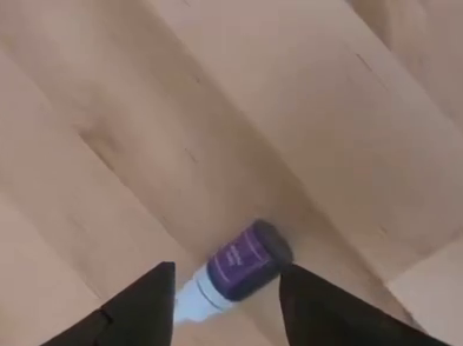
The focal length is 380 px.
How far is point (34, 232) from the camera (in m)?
0.162
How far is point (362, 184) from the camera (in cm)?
12.0
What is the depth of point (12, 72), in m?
0.144
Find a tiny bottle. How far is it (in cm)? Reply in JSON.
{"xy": [245, 264], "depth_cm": 12.1}
